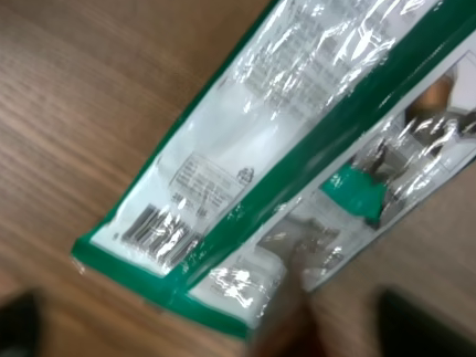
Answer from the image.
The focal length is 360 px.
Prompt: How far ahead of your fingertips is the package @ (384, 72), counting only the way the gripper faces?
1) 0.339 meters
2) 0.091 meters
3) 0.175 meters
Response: 2

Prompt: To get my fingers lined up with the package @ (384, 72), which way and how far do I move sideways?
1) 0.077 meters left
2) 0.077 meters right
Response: 2

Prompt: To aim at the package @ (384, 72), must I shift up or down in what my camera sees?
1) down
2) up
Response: 2

